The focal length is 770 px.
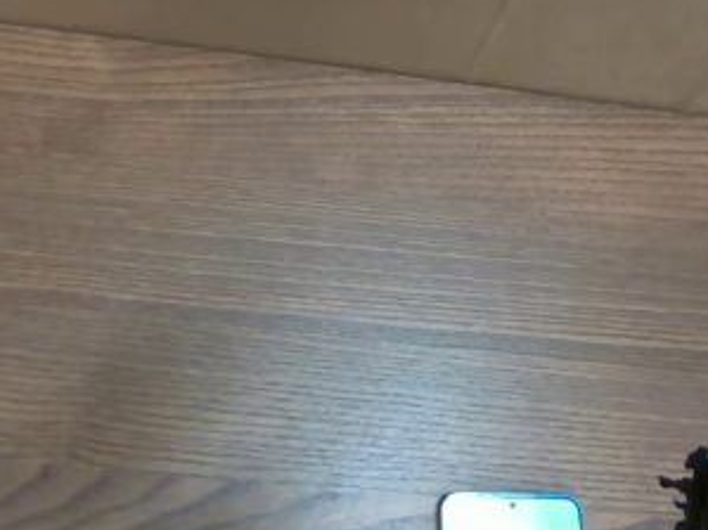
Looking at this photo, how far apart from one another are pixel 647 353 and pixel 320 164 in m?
0.222

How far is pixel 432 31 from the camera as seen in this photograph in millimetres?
450

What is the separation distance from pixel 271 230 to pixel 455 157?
0.125 meters

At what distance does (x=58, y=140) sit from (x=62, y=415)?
0.159 metres

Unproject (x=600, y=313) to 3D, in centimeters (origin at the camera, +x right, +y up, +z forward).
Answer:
(14.5, -2.8, 46.1)

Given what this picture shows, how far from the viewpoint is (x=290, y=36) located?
1.516ft

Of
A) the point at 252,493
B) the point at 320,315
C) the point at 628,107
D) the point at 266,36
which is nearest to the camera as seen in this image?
the point at 252,493

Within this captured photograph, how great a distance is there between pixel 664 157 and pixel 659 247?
0.063m

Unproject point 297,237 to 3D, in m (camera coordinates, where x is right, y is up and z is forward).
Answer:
(-0.033, 0.016, 0.447)

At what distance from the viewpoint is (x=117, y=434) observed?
400 millimetres

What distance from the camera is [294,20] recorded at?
447 millimetres

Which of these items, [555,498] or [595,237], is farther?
[595,237]

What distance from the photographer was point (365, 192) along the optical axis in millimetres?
462

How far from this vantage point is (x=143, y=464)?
0.398m

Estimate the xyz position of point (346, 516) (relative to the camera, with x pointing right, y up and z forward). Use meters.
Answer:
(-0.004, -0.130, 0.406)

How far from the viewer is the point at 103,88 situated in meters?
0.456

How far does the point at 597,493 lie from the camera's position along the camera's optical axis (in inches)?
16.91

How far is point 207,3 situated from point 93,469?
0.867 ft

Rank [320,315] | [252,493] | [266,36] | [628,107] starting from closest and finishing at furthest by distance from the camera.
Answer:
[252,493], [320,315], [266,36], [628,107]

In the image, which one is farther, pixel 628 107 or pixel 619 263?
pixel 628 107

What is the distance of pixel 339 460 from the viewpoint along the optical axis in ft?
1.358

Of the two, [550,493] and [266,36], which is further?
[266,36]

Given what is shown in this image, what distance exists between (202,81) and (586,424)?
0.991 ft
